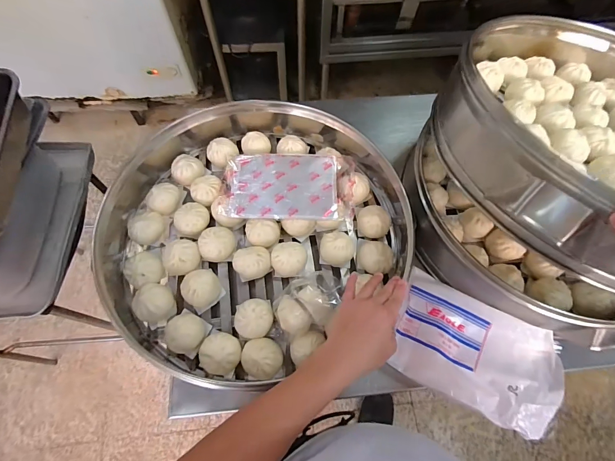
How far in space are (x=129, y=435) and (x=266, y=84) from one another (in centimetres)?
198.9

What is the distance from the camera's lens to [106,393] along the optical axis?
1430mm

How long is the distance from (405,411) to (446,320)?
3.157 ft

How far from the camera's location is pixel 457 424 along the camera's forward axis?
1340 millimetres

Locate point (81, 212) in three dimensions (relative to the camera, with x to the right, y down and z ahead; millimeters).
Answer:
(-568, -46, 825)

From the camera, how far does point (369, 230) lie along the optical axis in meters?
0.643

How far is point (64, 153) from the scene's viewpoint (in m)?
0.844

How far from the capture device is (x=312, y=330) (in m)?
0.557

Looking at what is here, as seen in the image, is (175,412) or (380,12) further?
(380,12)

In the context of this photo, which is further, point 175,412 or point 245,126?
point 245,126

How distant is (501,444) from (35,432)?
6.255 feet

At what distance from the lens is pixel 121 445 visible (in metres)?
1.332

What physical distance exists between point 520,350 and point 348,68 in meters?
1.982

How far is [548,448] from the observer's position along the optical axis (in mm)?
1319

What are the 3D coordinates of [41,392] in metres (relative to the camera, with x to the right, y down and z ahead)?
(-1.172, 0.715, 1.446)

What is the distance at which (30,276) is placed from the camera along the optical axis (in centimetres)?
75.6

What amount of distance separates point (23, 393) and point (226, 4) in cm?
192.1

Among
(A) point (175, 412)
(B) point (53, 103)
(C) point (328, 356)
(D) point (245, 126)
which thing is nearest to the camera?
(C) point (328, 356)

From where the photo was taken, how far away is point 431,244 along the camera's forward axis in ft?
2.114

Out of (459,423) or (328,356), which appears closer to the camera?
(328,356)

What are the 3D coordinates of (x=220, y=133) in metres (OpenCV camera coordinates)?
(-0.209, -0.233, 0.788)

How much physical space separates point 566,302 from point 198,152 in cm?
80.7

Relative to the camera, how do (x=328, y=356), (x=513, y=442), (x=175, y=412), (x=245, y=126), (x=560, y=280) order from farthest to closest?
1. (x=513, y=442)
2. (x=245, y=126)
3. (x=560, y=280)
4. (x=175, y=412)
5. (x=328, y=356)
